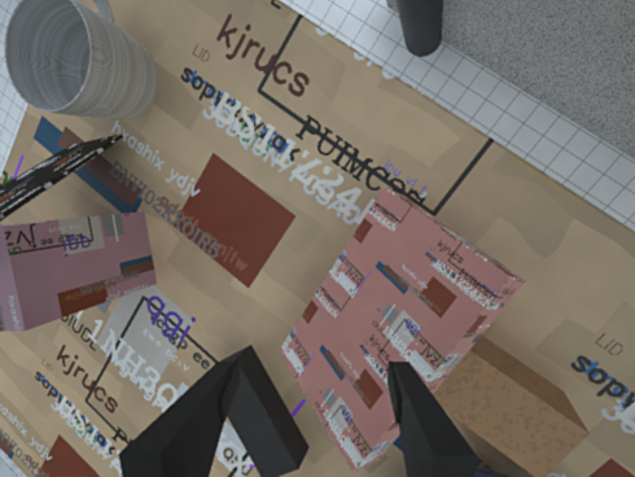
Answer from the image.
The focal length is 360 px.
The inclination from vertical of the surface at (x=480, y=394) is 90 degrees.
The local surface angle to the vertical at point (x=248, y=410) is 90 degrees.
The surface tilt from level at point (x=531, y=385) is 89 degrees.
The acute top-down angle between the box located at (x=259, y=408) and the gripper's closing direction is 59 degrees.
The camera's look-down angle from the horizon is 70 degrees.
